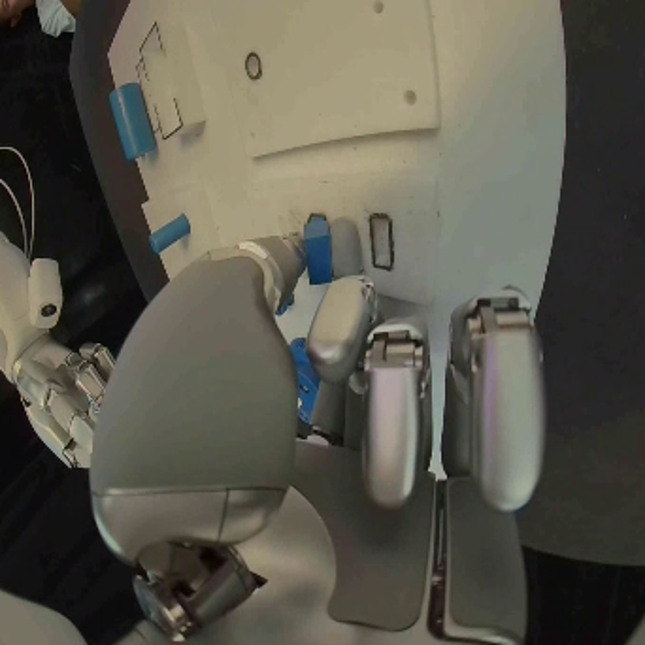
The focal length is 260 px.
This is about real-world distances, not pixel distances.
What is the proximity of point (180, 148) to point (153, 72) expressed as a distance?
0.200ft

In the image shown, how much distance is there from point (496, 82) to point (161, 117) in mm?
220

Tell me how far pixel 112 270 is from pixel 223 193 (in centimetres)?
105.3

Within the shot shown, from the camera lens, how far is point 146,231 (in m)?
0.340

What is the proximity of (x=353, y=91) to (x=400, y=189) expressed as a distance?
0.041 m

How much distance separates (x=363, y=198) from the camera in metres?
0.118

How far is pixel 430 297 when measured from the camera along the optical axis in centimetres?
12.7

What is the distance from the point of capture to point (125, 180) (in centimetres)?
30.8

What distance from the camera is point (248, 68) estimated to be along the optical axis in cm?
10.9

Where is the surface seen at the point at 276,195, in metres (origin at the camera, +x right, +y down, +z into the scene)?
(-0.028, -0.063, 0.149)

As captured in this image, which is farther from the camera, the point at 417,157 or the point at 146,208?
the point at 146,208

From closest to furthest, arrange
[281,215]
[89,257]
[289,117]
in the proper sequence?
[289,117], [281,215], [89,257]

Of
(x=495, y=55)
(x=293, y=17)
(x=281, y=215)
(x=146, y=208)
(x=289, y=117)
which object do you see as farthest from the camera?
(x=146, y=208)

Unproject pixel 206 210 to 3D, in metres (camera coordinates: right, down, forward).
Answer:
(-0.101, -0.078, 0.202)

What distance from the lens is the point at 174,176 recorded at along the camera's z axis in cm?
21.3

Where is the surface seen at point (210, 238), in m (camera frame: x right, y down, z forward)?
(-0.103, -0.061, 0.216)

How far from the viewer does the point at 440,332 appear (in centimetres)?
14.0

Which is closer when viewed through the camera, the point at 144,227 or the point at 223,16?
the point at 223,16

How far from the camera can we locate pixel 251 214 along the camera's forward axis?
17.2 cm

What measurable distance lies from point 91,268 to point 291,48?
3.777 ft

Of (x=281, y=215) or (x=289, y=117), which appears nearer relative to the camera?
(x=289, y=117)

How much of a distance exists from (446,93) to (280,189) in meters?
0.101

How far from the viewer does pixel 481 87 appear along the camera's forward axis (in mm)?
71
